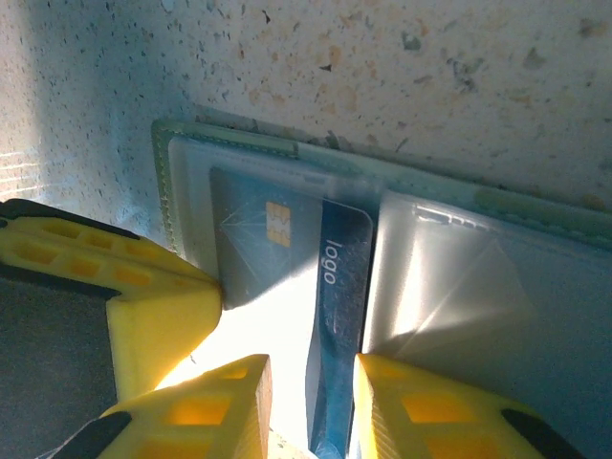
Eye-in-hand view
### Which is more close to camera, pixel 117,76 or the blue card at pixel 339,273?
the blue card at pixel 339,273

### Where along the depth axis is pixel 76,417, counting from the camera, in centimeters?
9.4 centimeters

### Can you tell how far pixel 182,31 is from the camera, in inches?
4.3 inches

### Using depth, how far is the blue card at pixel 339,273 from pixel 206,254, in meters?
0.060 meters

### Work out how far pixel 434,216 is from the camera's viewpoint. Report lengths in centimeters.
7.2 centimeters

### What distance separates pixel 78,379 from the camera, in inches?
3.6 inches

